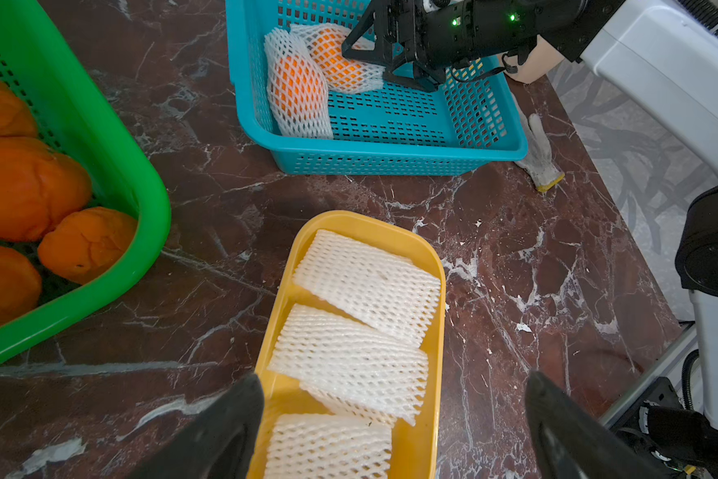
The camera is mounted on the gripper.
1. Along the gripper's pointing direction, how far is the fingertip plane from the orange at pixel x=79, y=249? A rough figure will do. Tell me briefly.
Roughly 4 in ahead of the tips.
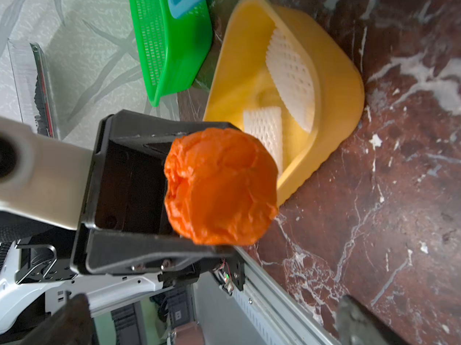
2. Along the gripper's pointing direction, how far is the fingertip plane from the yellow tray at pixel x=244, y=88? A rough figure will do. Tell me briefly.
Roughly 11 in ahead of the tips.
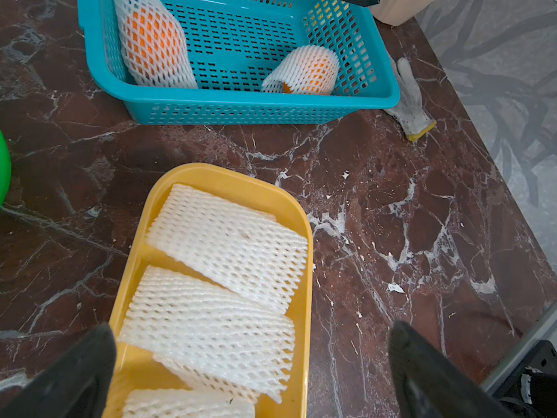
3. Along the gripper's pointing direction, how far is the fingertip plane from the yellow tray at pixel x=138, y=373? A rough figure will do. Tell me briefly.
Roughly 3 in ahead of the tips.
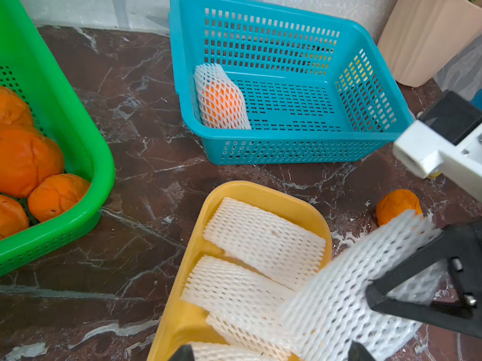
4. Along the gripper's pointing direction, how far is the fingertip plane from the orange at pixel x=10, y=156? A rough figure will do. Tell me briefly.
Roughly 7 in ahead of the tips.
